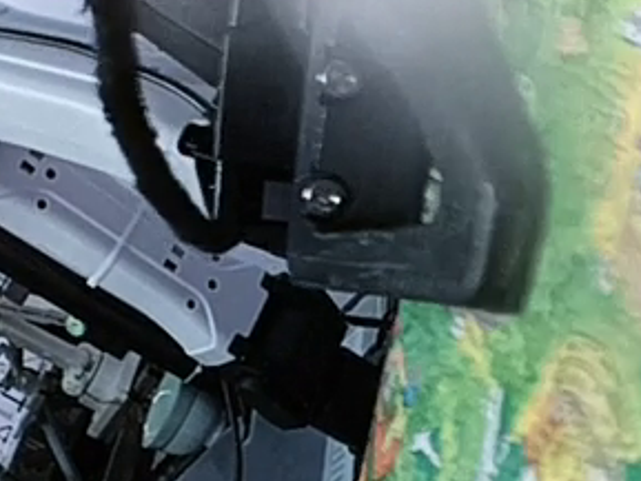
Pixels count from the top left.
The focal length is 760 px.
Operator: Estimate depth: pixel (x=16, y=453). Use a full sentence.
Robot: Pixel (x=16, y=453) sits 344.3 centimeters from the camera.
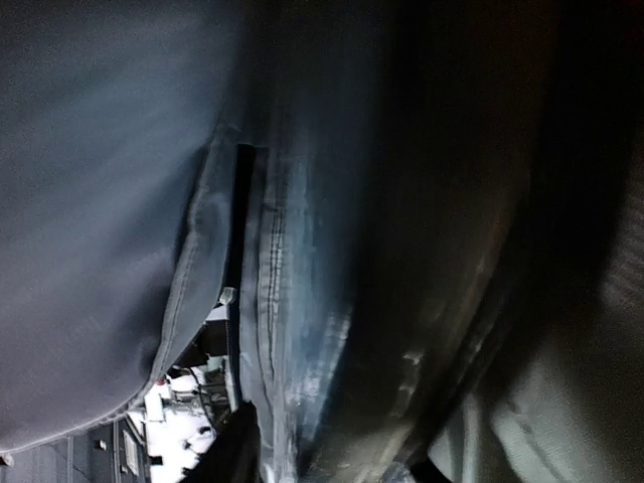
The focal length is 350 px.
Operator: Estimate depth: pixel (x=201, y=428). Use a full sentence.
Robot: Pixel (x=201, y=428) sits 325.6 centimeters from the camera.
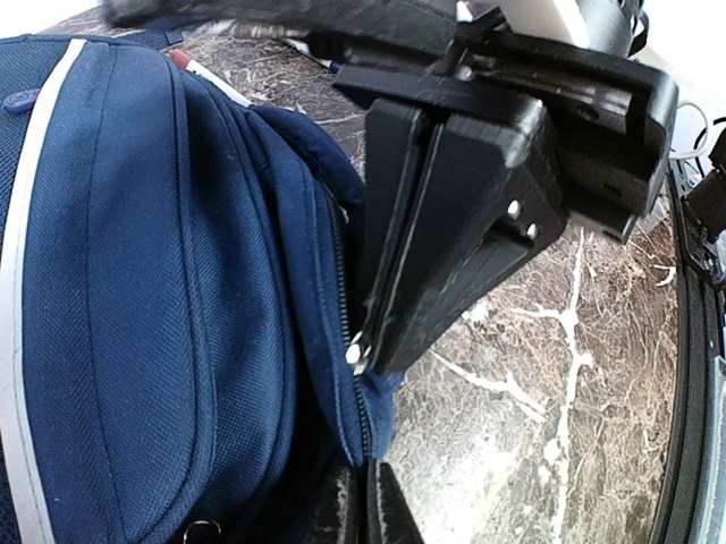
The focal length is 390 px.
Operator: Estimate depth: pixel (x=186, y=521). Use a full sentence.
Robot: Pixel (x=186, y=521) sits 7.8 centimeters from the camera.
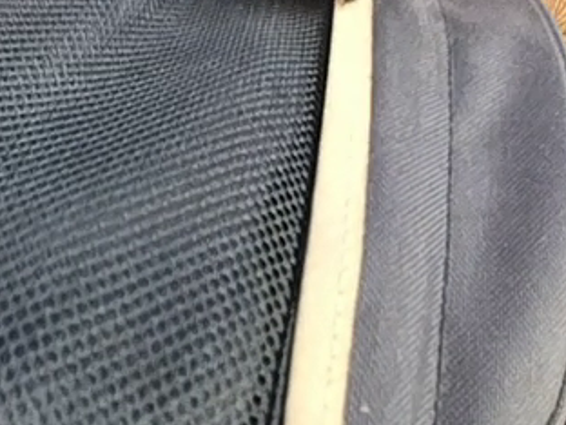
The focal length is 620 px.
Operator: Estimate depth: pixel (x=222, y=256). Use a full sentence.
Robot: Pixel (x=222, y=256) sits 9.2 centimeters from the camera.
